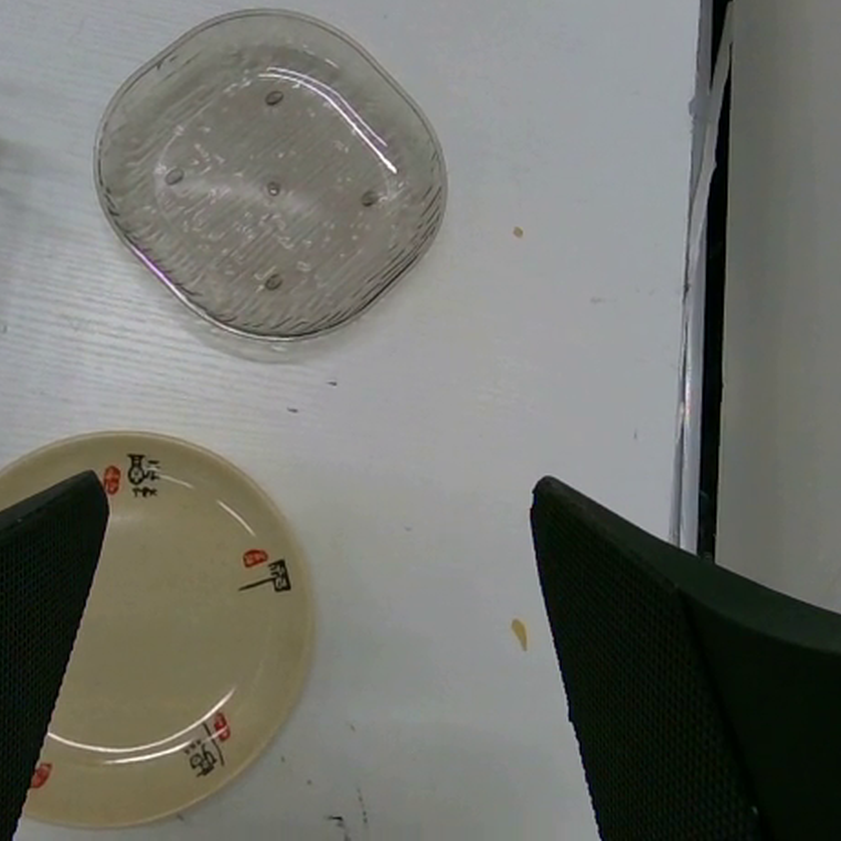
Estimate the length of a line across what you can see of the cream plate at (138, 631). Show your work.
True span ≈ 15.3 cm
Edges: (93, 433), (197, 801)
Apparent span = √((197 − 93)² + (801 − 433)²) = 382 px
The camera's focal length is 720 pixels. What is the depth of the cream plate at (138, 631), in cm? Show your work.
Distance = focal length × true span / apparent span = 720 × 15.3 / 382 = 28.8 cm
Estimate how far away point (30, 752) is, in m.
0.12
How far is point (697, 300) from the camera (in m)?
0.38
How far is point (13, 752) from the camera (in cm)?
10.9
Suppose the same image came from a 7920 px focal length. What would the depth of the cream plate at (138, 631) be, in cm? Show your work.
Distance = focal length × true span / apparent span = 7920 × 15.3 / 382 = 317.2 cm
